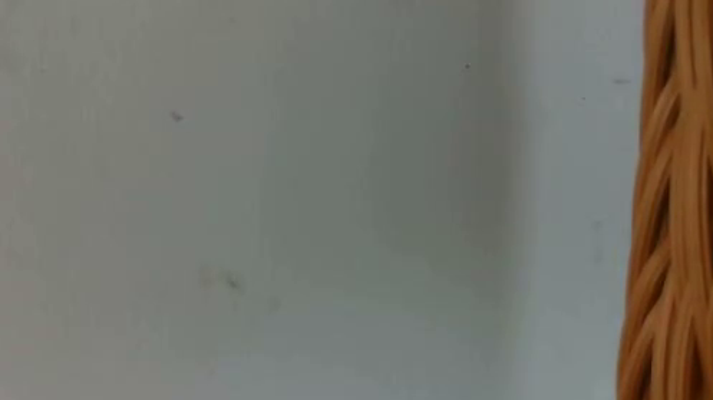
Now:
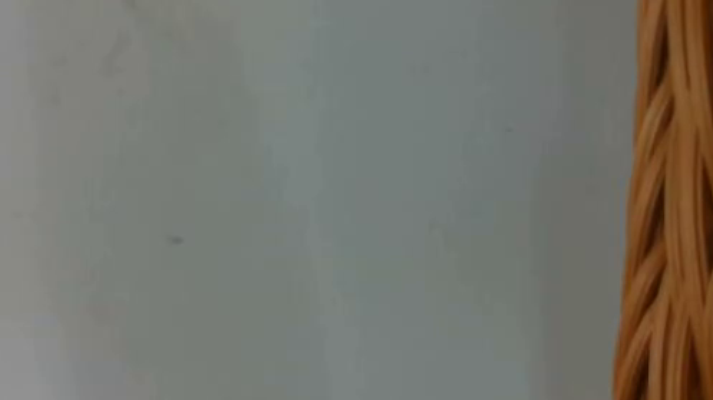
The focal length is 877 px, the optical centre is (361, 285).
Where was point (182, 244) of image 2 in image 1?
[173, 123]
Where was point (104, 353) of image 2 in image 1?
[96, 208]
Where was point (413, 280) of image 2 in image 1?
[363, 184]
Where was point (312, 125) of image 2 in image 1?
[294, 36]
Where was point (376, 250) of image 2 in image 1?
[336, 153]
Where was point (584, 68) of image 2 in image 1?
[521, 24]
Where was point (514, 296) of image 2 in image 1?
[443, 209]
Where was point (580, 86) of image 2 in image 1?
[515, 40]
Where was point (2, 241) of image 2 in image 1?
[16, 96]
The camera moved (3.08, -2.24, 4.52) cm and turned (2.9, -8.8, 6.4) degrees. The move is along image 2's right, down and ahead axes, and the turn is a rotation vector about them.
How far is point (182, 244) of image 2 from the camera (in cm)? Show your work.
In image 1: (173, 123)
Lens distortion: small
With the camera's turn undone = (173, 123) rotated by (-2.9, 8.8, -6.4) degrees = (297, 185)
Disparity in x = 297 - 182 = 115 px
Pixels from centre = 297 - 361 = -64 px
Depth = (focal length * move right - pixels from centre * move ahead) / disparity = (877 * 3.08 - (-64) * 4.52) / 115 = (2701.16 - (-289.28)) / 115 = 2990.44 / 115 = 26.0 cm
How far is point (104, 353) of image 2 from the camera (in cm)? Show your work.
In image 1: (96, 208)
Lens distortion: small
With the camera's turn undone = (96, 208) rotated by (-2.9, 8.8, -6.4) degrees = (234, 276)
Disparity in x = 234 - 104 = 130 px
Pixels from centre = 234 - 361 = -127 px
Depth = (focal length * move right - pixels from centre * move ahead) / disparity = (877 * 3.08 - (-127) * 4.52) / 130 = (2701.16 - (-574.04)) / 130 = 3275.2 / 130 = 25.2 cm
